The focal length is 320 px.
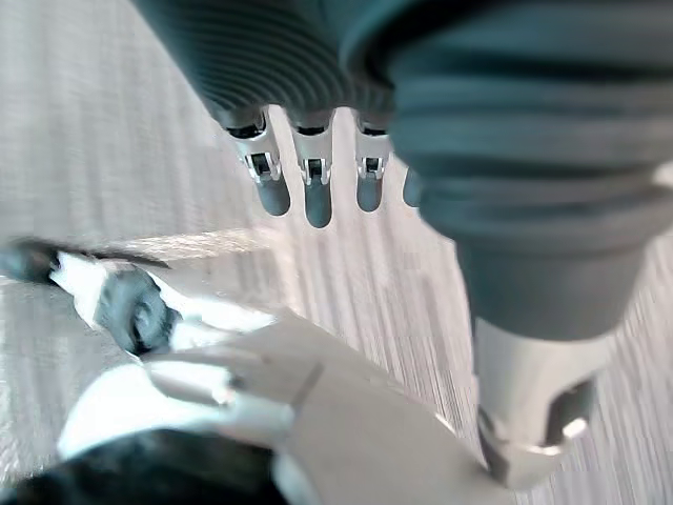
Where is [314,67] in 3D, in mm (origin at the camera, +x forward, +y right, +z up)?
(67, -6, 41)

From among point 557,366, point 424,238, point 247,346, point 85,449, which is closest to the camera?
point 557,366

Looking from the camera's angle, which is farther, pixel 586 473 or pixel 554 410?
pixel 586 473

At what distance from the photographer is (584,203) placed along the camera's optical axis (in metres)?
0.045

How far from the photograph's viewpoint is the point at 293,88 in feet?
0.250

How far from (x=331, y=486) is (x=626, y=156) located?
10.5 centimetres

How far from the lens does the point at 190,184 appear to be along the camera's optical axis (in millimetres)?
510

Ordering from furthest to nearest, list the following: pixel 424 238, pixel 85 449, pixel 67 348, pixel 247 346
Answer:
pixel 424 238 > pixel 67 348 > pixel 247 346 > pixel 85 449

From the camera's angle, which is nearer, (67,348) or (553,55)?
(553,55)

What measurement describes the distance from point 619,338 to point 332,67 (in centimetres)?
106.3

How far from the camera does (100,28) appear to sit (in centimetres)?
48.9

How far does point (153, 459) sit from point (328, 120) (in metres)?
0.115

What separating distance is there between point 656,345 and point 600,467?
1.279 feet

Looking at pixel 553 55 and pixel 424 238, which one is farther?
pixel 424 238

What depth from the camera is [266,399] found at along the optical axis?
88 mm

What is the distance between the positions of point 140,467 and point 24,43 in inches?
26.94

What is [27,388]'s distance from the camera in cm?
41.5

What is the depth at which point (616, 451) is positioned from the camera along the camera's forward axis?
77.5 centimetres

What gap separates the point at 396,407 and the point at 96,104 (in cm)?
61.5

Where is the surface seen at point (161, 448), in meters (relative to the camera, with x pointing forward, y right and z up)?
(0.072, -0.042, -0.043)

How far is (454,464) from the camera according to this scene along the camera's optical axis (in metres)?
0.106

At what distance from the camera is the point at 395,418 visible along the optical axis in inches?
4.19

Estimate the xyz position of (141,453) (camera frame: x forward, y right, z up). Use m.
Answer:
(0.072, -0.047, -0.044)
